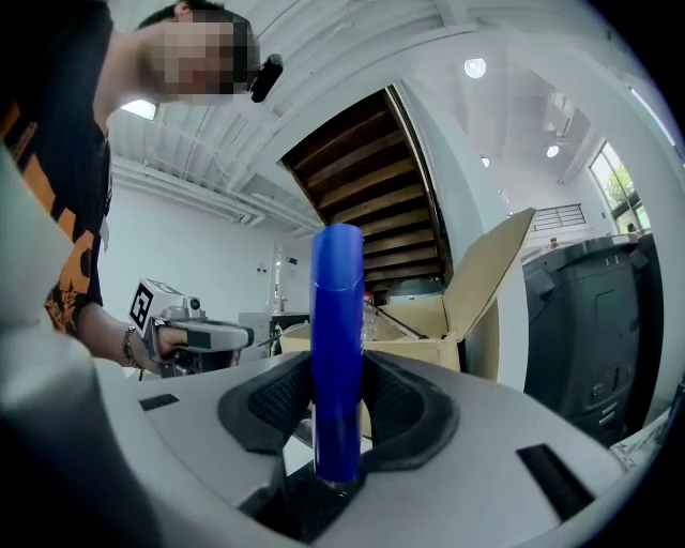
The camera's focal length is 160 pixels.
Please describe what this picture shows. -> A wide-angle view from a gripper shows its dark jaws holding a blue cylindrical object, with a person holding a similar device on the left, a cardboard box and the underside of a wooden staircase behind, and a large dark container on the right.
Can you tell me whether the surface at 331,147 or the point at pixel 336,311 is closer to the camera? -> The point at pixel 336,311
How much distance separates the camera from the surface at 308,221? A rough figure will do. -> 271 centimetres
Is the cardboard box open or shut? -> It is open.
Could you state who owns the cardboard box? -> The photo does not show who owns the cardboard box.
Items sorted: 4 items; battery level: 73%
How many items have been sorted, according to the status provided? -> 4 items.
